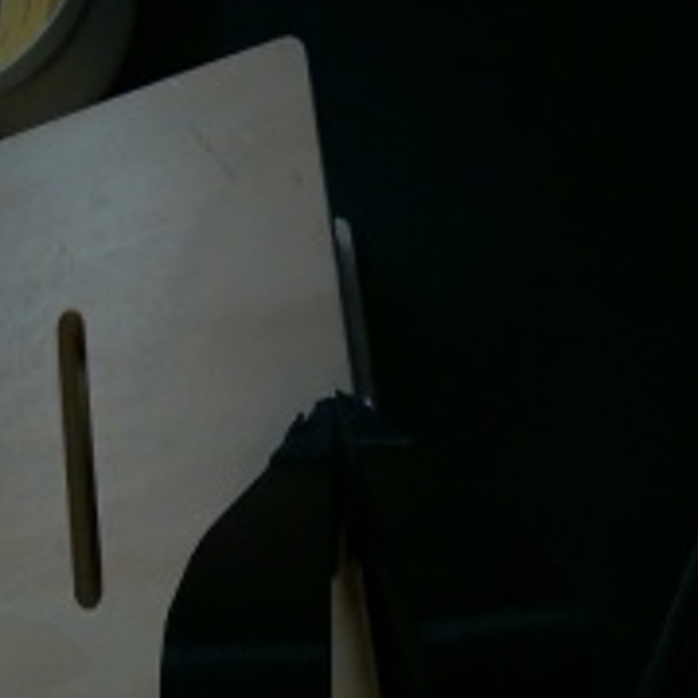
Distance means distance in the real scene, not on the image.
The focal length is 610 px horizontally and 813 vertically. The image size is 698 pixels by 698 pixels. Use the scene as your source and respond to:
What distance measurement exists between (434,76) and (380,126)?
0.027 metres

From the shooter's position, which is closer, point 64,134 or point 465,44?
point 64,134

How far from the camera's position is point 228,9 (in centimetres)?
27.5

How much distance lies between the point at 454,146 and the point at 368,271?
0.051m

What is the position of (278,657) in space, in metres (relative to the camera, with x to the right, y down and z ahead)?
(-0.008, 0.027, 0.070)

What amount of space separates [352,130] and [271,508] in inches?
7.10

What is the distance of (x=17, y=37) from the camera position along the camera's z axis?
0.250 m

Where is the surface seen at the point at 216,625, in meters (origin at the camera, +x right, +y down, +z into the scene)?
(-0.016, 0.025, 0.071)

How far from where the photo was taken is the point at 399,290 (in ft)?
0.792

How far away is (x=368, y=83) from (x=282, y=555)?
0.202 metres

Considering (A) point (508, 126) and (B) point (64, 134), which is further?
(A) point (508, 126)

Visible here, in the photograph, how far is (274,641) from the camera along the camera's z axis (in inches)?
2.78

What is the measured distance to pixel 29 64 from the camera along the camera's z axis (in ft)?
0.805

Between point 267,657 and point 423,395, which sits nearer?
point 267,657

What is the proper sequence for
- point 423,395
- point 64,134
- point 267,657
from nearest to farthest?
point 267,657
point 64,134
point 423,395

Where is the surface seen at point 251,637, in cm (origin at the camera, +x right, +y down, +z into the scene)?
(-1.1, 2.5, 7.1)

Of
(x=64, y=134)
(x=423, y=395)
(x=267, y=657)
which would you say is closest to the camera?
(x=267, y=657)

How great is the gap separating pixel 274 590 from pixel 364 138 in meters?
0.197

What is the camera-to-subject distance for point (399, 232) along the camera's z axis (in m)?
0.245

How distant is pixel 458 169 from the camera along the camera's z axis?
0.808 feet

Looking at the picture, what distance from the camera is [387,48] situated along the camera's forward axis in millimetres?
259

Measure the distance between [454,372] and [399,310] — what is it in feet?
0.091

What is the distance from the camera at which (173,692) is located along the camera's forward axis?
6.8 centimetres
